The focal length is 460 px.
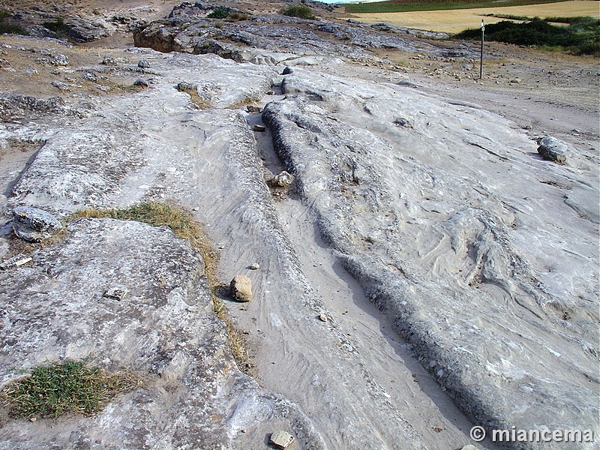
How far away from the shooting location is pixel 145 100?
1298 cm

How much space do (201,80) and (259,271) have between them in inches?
412

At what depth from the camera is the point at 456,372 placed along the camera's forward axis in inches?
225

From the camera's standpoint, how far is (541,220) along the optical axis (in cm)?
1056

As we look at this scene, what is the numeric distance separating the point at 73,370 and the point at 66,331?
0.56 meters

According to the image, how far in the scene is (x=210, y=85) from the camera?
49.3 feet

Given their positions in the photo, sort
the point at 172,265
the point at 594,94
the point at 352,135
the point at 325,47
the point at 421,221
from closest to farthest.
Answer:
the point at 172,265
the point at 421,221
the point at 352,135
the point at 594,94
the point at 325,47

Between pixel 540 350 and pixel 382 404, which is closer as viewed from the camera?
pixel 382 404

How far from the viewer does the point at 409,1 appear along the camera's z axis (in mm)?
78312

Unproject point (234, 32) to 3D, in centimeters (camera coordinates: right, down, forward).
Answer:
(-428, -1254, 2978)

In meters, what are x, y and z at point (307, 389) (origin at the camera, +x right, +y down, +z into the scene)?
(0.08, 1.89, 5.25)

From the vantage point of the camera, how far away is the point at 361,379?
17.8ft

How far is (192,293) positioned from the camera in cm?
593

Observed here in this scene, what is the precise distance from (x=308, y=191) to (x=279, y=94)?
24.8 feet

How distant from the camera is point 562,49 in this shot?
35.7 metres

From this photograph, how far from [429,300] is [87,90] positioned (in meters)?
11.3

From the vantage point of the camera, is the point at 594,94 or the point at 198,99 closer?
the point at 198,99

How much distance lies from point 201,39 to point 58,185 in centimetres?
2320

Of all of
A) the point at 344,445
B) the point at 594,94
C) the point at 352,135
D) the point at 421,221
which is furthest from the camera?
the point at 594,94

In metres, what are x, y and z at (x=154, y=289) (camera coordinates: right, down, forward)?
(-1.83, 0.82, 5.74)

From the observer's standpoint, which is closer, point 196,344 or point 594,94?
point 196,344

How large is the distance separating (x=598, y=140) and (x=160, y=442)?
1719 cm

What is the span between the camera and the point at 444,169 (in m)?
12.3
